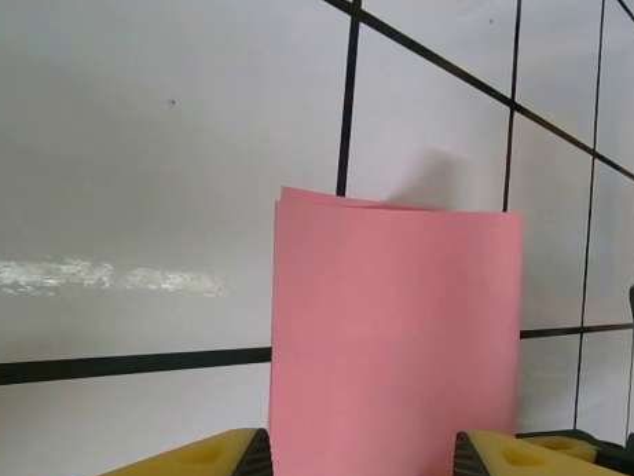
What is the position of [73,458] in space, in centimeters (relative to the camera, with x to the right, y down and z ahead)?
(-4.8, 4.4, 10.9)

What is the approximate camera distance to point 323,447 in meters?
0.156

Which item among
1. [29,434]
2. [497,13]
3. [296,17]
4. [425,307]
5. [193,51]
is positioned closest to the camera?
[29,434]

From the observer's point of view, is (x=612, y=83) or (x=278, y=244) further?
(x=612, y=83)

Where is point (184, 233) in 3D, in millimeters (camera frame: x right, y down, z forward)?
(-30, -1, 126)

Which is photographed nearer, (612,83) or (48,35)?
(48,35)

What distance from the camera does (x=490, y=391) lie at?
175mm

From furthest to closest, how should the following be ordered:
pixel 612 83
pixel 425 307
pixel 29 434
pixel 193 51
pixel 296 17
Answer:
pixel 612 83 → pixel 425 307 → pixel 296 17 → pixel 193 51 → pixel 29 434

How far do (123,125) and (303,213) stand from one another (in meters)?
0.052

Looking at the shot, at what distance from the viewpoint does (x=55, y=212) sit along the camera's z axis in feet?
0.351

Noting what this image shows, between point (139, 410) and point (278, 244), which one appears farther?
point (278, 244)

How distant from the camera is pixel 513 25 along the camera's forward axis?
0.229m

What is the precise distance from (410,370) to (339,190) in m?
0.062

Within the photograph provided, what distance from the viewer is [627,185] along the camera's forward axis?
0.342m

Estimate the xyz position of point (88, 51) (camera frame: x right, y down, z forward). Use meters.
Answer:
(-0.045, -0.036, 0.111)

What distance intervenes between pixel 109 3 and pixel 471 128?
0.454 feet

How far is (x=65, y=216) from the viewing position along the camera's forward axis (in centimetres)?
10.8

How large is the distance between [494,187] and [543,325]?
3.26 inches

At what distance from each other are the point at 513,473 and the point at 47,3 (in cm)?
11.3

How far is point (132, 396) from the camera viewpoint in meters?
0.118

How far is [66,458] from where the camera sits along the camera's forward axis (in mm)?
109

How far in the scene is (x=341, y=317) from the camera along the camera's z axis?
160mm

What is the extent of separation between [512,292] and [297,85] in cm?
9.4
